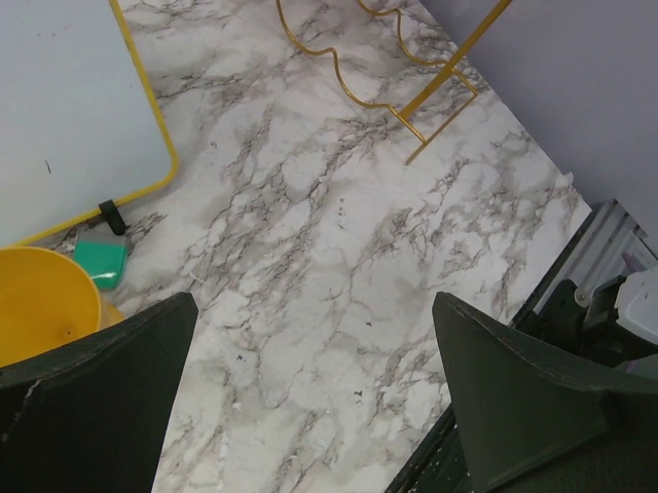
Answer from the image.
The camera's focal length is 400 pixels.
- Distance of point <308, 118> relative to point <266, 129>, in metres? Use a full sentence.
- The estimated distance from point <308, 118> to point <266, 129> is 0.062 m.
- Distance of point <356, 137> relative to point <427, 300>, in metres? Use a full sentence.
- The estimated distance from point <356, 137> to point <427, 300> is 0.237 m.
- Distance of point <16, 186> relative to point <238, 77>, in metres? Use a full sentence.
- The estimated distance from point <16, 186> to point <238, 77> is 0.282 m.
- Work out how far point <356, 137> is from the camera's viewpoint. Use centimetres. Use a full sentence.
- Along the camera's viewing axis, point <356, 137> is 54.6 cm out.
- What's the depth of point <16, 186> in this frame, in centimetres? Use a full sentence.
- The estimated depth of point <16, 186> from the camera is 32.7 cm.
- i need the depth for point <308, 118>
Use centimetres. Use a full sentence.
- The distance from the camera to point <308, 118> is 52.7 cm.
